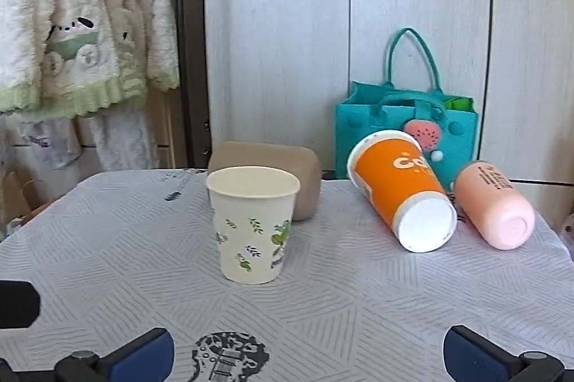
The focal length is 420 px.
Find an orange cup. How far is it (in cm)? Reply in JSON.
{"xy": [401, 190], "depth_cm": 37.5}
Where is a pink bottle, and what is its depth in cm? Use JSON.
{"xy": [494, 204], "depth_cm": 36.7}
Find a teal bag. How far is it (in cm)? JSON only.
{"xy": [404, 115], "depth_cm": 79.3}
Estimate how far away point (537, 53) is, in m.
0.879
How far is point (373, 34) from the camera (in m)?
0.903
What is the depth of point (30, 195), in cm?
135.4
